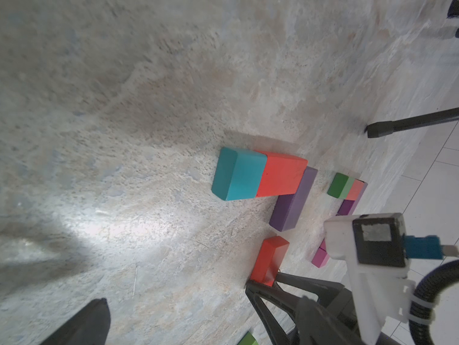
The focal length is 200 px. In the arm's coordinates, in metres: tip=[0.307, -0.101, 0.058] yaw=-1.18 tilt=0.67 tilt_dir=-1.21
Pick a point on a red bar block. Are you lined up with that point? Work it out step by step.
Red bar block: pixel (280, 175)
Going straight down, the gripper lands at: (159, 249)
Gap right in the picture ~ 0.095 m
Gap up in the picture ~ 0.028 m
Picture right, in the arm's axes = (cos(yaw), sin(yaw)) = (cos(-1.18), sin(-1.18)) = (0.381, -0.925)
Picture up, in the arm's axes = (-sin(yaw), cos(yaw)) = (0.925, 0.381)
Move = gap right * picture right + gap up * picture up = 0.095 * (0.381, -0.925) + 0.028 * (0.925, 0.381) = (0.062, -0.077) m
Target = tip + move = (0.307, -0.101) + (0.062, -0.077) = (0.369, -0.178) m
Length of the move = sqrt(0.062**2 + (-0.077)**2) = 0.099 m
Lined up (within 0.02 m)? 0.099 >= 0.02, so no
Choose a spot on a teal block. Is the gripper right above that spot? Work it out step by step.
Teal block: pixel (236, 178)
Going straight down, the gripper lands at: (159, 249)
Gap right in the picture ~ 0.048 m
Gap up in the picture ~ 0.038 m
Picture right, in the arm's axes = (cos(yaw), sin(yaw)) = (cos(-1.18), sin(-1.18)) = (0.381, -0.925)
Picture up, in the arm's axes = (-sin(yaw), cos(yaw)) = (0.925, 0.381)
Move = gap right * picture right + gap up * picture up = 0.048 * (0.381, -0.925) + 0.038 * (0.925, 0.381) = (0.053, -0.030) m
Target = tip + move = (0.307, -0.101) + (0.053, -0.030) = (0.360, -0.131) m
Length of the move = sqrt(0.053**2 + (-0.030)**2) = 0.061 m
Lined up (within 0.02 m)? 0.061 >= 0.02, so no
